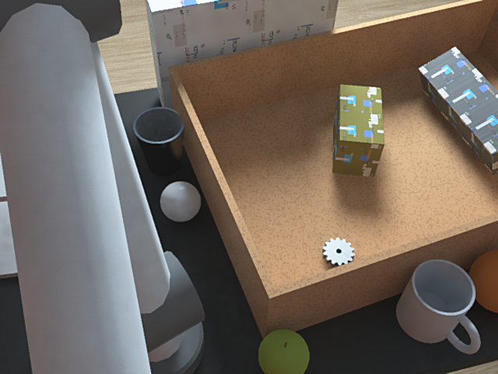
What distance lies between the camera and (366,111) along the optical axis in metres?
0.823

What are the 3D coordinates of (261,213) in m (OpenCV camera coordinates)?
(0.019, 0.039, 0.793)

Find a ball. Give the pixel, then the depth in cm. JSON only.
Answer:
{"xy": [180, 201], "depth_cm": 74.4}

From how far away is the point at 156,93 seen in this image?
949mm

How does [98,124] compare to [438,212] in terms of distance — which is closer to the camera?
[98,124]

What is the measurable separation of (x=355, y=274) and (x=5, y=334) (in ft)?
1.429

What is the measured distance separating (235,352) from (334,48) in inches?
20.04

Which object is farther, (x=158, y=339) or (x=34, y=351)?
(x=158, y=339)

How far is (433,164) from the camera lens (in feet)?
2.819

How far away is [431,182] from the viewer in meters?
0.836

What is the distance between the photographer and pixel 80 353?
29.4cm

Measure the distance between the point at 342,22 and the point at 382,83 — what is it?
1346 mm

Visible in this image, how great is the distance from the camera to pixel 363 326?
0.694 m

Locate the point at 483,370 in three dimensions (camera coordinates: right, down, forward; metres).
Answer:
(0.580, 0.453, 1.351)

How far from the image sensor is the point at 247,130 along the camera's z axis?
0.895 meters

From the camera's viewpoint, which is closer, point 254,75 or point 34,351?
point 34,351

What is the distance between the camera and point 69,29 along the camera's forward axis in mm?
342

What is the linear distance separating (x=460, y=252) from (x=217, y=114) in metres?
0.438
